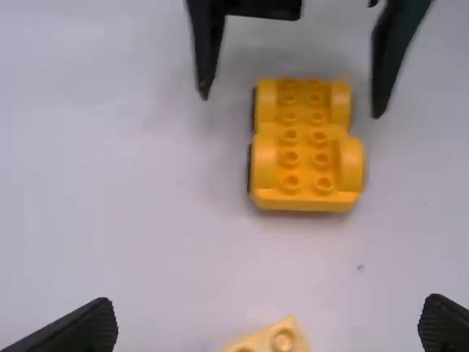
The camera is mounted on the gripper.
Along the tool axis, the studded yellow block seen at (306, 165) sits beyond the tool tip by 8.7 centimeters.
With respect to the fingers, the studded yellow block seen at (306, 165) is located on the right.
